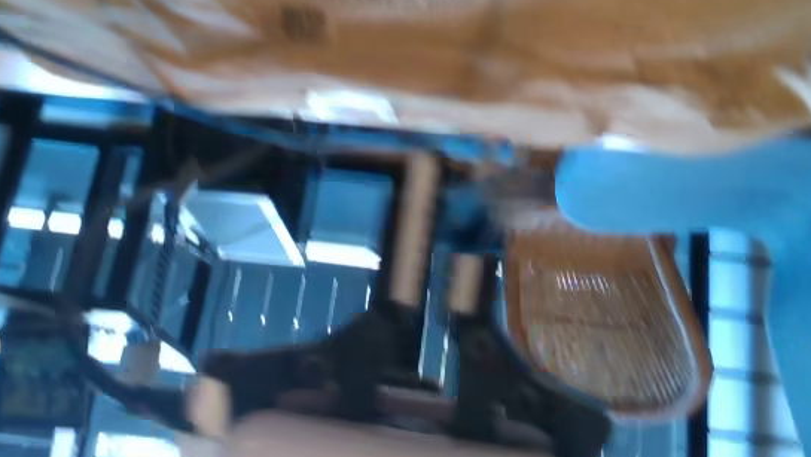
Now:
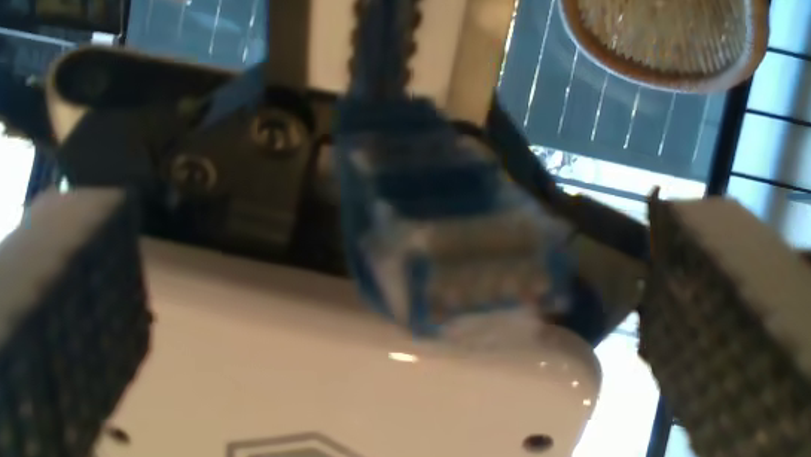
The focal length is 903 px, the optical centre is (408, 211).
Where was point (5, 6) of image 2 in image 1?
out of view
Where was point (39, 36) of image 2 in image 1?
[3, 435]
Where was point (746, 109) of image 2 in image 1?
[708, 431]
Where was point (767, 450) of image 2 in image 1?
on the gripper
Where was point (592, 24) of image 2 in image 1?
[545, 365]
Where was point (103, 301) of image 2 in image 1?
on the gripper
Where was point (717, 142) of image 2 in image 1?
out of view
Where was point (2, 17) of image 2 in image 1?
out of view
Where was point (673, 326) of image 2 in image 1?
on the gripper
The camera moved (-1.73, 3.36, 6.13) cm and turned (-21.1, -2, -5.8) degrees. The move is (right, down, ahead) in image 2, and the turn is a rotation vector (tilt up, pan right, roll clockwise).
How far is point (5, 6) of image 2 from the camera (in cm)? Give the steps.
Match in image 1: out of view, so can't triangulate
Estimated depth ≈ 198.7 cm
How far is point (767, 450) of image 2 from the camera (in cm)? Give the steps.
Match in image 1: it moves with the camera, so can't triangulate
Estimated depth ≈ 8.2 cm
